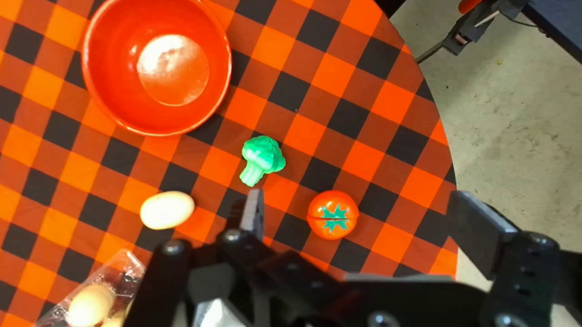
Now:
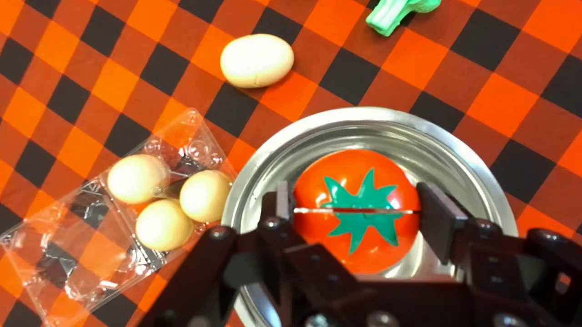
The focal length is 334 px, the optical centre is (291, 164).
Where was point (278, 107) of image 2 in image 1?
[189, 232]
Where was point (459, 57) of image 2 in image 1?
[306, 189]
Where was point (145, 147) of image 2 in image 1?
[92, 282]
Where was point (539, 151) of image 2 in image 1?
[360, 244]
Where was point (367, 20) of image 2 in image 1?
[240, 177]
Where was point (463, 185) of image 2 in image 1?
hidden
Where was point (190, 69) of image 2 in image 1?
[118, 210]
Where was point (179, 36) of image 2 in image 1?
[105, 186]
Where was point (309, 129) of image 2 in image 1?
hidden
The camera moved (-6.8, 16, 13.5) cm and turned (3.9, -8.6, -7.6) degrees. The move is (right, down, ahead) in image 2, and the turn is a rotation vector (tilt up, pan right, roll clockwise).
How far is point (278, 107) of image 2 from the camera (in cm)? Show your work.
Same point in image 1: (189, 232)
Lens distortion: small
Without the rotation = (189, 232) rotated by (-3.9, 8.6, 7.6) degrees = (231, 243)
Shift in y = 243 − 107 = 136 px
Pixels from centre = 243 − 164 = 79 px
Depth = (focal length × move down − pixels from centre × move ahead) / shift = (334 × 16 − 79 × 13.5) / 136 = (5344 − 1066.5) / 136 = 4277.5 / 136 = 31.5 cm
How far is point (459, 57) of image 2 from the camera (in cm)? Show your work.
Same point in image 1: (306, 189)
Lens distortion: small
Without the rotation = (306, 189) rotated by (-3.9, 8.6, 7.6) degrees = (352, 218)
Shift in y = 218 − 57 = 161 px
Pixels from centre = 218 − 164 = 54 px
Depth = (focal length × move down − pixels from centre × move ahead) / shift = (334 × 16 − 54 × 13.5) / 161 = (5344 − 729) / 161 = 4615 / 161 = 28.7 cm
